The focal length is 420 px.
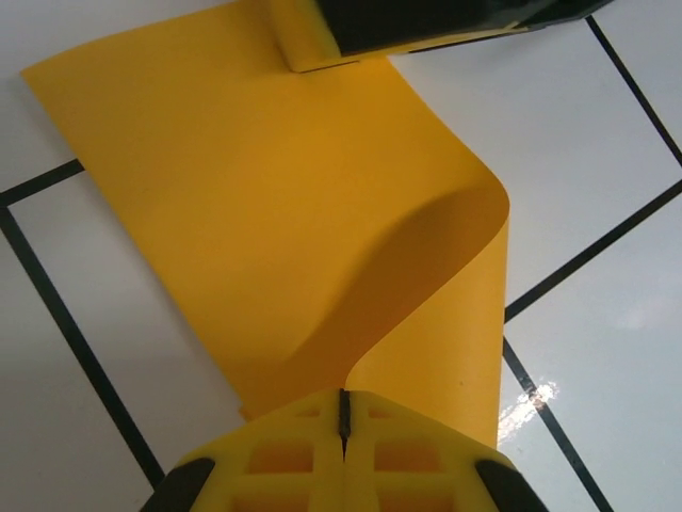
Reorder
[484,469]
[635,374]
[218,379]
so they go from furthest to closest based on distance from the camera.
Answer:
1. [635,374]
2. [218,379]
3. [484,469]

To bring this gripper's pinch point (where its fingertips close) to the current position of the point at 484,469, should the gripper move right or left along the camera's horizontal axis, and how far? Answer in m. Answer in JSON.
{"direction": "right", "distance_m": 0.020}

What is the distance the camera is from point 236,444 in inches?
2.71

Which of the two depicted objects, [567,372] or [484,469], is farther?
[567,372]

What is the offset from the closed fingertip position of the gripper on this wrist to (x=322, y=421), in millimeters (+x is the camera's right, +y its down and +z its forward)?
(-4, -5, -18)

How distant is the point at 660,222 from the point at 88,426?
188mm

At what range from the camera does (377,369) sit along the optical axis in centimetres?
11.0

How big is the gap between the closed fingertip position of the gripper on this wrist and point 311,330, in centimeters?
2.9

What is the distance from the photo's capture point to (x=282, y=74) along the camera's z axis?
0.417ft

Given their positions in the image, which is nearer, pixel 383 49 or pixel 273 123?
pixel 383 49

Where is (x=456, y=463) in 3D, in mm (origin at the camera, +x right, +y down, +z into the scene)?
(18, 31, 63)

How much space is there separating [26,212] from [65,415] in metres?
0.05

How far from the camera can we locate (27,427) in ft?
0.33

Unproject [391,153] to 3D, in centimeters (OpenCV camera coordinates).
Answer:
(1.6, -3.3, 13.0)

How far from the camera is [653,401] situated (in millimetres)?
135

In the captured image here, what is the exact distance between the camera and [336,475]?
6.0 cm

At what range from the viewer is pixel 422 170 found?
13.1 cm

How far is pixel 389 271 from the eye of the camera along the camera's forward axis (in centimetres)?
12.3

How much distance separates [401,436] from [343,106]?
0.10m

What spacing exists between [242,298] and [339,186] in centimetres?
4.3

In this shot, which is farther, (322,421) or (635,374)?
(635,374)

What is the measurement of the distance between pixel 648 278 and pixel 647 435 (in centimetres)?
5.1

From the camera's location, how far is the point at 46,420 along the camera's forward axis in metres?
0.10

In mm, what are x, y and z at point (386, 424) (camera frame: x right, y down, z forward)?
(8, 29, 75)

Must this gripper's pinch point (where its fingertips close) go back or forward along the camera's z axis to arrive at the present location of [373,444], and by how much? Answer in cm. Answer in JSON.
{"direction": "back", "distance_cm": 2.4}

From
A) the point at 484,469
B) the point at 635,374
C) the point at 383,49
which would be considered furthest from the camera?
the point at 635,374

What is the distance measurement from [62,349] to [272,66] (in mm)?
97
